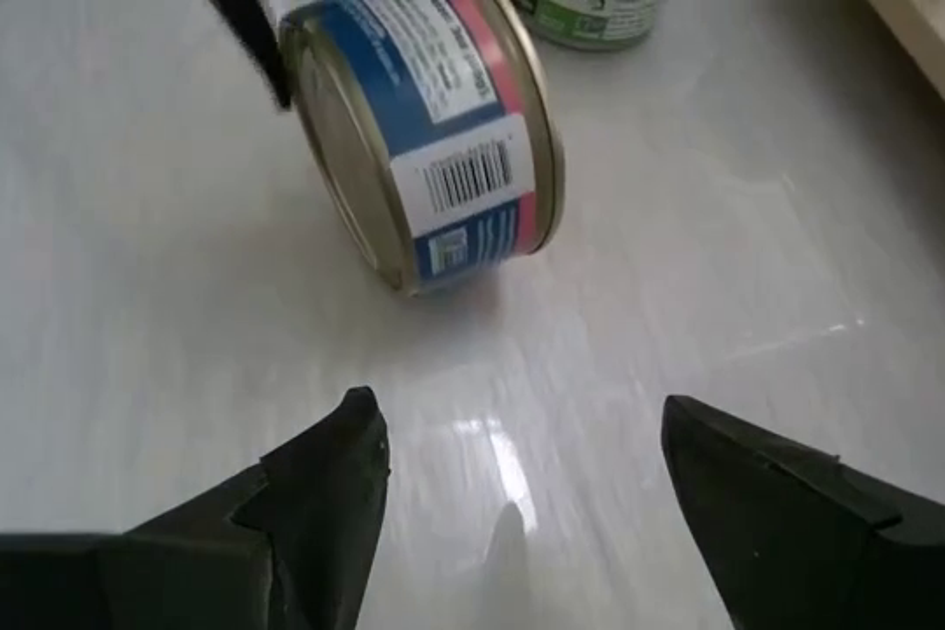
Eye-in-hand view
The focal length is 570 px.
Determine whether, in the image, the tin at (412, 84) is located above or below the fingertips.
above
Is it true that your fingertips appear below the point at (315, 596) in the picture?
no
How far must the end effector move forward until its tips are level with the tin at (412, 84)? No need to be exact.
1 in
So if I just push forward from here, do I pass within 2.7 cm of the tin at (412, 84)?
no
